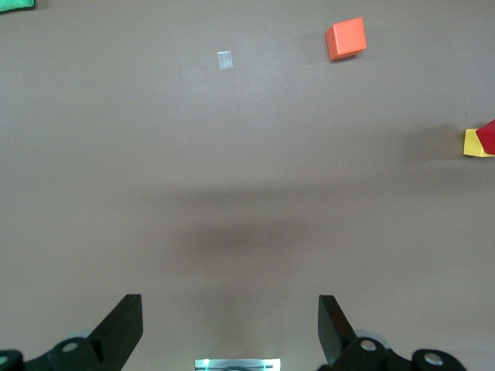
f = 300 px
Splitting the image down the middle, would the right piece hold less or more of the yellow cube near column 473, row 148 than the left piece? more
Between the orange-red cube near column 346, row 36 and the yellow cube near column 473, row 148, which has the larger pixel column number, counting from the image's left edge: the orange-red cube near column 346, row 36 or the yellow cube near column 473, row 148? the yellow cube
